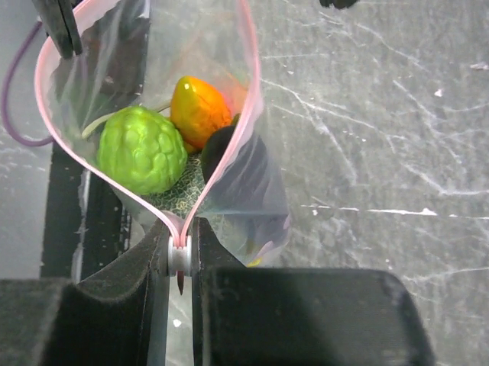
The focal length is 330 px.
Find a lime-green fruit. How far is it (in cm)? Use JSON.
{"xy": [140, 152], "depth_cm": 23.7}
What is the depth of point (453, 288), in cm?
46.1
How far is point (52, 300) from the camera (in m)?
0.036
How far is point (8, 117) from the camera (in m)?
0.464
